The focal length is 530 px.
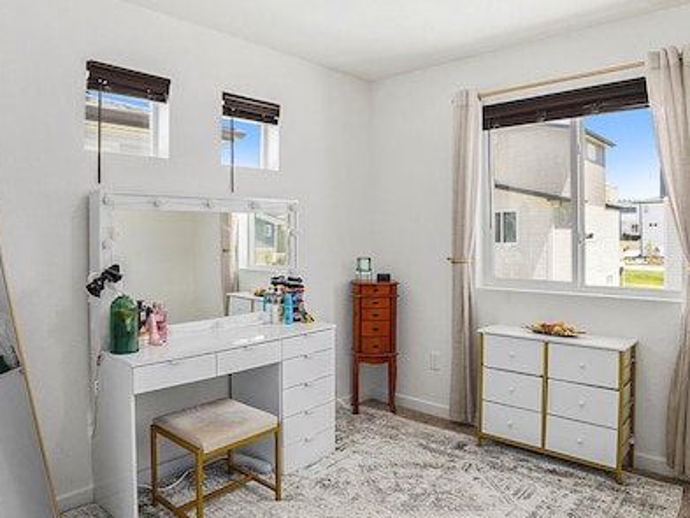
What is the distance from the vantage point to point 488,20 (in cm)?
311

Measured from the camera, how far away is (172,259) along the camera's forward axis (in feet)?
9.87

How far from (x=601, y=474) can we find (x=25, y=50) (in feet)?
12.4

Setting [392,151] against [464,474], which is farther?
[392,151]

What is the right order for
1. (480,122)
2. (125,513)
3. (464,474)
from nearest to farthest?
(125,513), (464,474), (480,122)

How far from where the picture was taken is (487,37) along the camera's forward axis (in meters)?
3.40

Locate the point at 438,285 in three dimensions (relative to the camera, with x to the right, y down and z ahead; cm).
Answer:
(70, 19, 402)

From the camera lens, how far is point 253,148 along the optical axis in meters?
3.49

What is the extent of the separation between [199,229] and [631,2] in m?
2.75

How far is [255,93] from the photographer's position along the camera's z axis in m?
3.47

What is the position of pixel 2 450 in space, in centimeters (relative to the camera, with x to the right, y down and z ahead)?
(-138, 76, 215)

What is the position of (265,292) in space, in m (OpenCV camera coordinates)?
(-0.52, 0.21, 3.49)

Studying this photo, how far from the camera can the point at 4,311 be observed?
7.47 feet

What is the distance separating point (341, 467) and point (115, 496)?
48.2 inches

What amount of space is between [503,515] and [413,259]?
77.8 inches

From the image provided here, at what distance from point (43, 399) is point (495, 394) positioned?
2.55 meters

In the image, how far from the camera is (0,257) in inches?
91.2

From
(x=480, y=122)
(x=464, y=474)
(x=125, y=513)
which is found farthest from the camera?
(x=480, y=122)

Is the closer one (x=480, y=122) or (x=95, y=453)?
(x=95, y=453)

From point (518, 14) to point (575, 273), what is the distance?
1662mm

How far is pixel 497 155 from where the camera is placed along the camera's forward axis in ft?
12.5

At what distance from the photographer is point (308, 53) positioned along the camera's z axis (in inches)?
145
